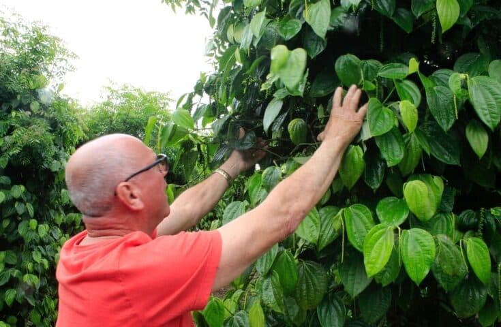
Q: Can you tell how far the eyeglasses is from the camera?
A: In camera coordinates, the eyeglasses has a depth of 5.3 ft.
